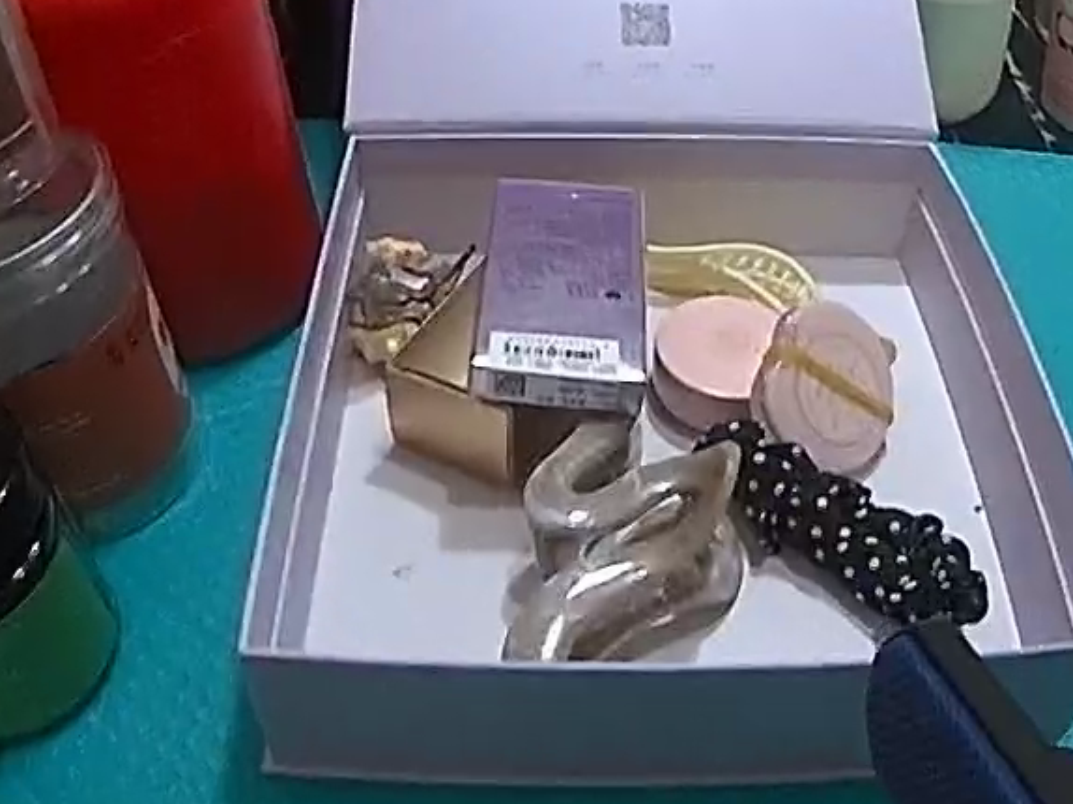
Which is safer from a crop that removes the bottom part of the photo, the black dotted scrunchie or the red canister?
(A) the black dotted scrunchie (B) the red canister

B

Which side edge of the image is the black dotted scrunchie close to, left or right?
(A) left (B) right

B

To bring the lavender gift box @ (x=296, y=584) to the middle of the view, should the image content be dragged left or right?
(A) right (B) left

A

